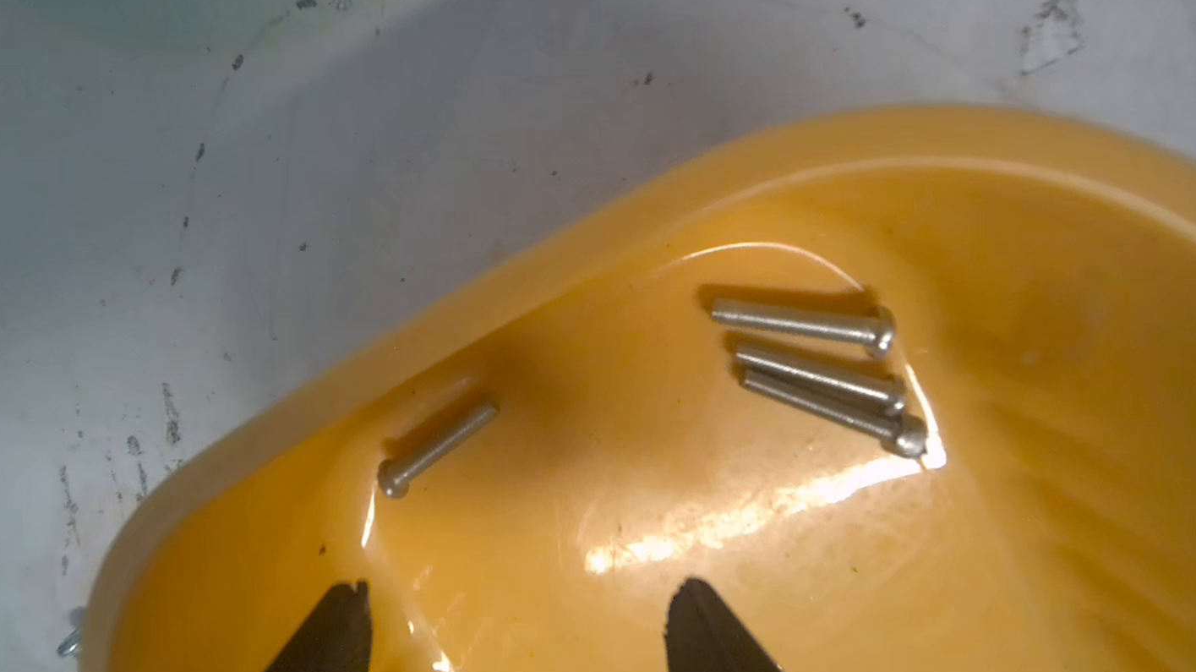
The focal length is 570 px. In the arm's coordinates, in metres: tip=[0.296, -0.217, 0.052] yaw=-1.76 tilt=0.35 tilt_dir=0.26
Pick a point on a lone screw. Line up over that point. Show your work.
Lone screw: at (435, 449)
Spot straight below the gripper: (542, 471)
Offset right in the image ≈ -0.025 m
Offset up in the image ≈ 0.004 m
Image right, in the arm's axes = (cos(yaw), sin(yaw)) = (cos(-1.76), sin(-1.76)) = (-0.188, -0.982)
Image up, in the arm's axes = (-sin(yaw), cos(yaw)) = (0.982, -0.188)
Move = offset right × image right + offset up × image up = -0.025 × (-0.188, -0.982) + 0.004 × (0.982, -0.188) = (0.009, 0.024) m
Goal = tip + move = (0.296, -0.217) + (0.009, 0.024) = (0.305, -0.193) m
Distance to move = √(0.009² + 0.024²) = 0.026 m
Lined up already (within 0.02 m)? 0.026 ≥ 0.02, so no
